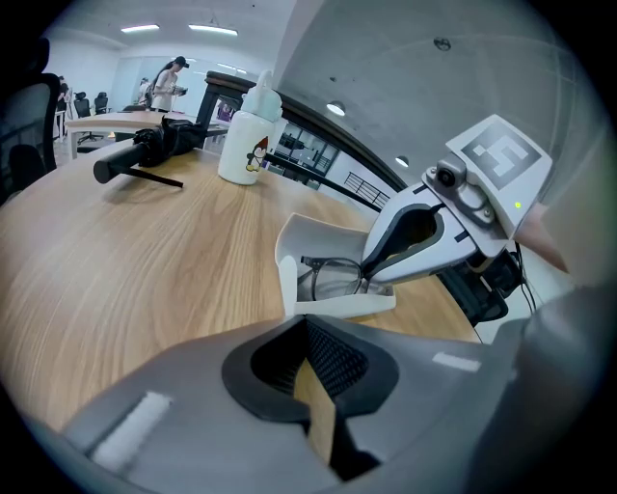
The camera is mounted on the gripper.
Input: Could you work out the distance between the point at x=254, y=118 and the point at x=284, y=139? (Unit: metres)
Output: 6.06 metres
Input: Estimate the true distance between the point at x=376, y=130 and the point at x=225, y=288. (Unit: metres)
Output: I get 5.93 metres.
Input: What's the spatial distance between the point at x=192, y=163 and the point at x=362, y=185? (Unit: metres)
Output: 6.31 metres or so.
